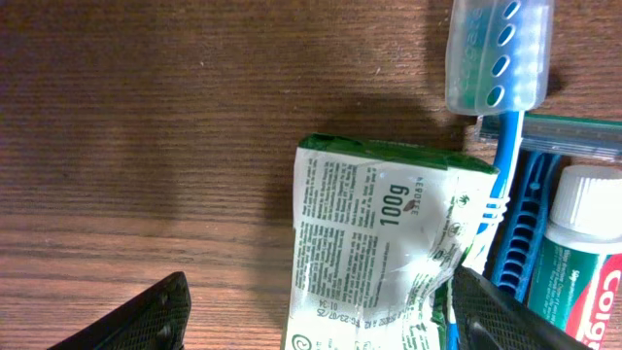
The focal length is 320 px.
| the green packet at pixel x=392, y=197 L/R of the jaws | right |
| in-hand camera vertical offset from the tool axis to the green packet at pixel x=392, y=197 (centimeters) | up 3.2 |
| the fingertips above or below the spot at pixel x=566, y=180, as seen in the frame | below |
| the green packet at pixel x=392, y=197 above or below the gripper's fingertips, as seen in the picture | above |
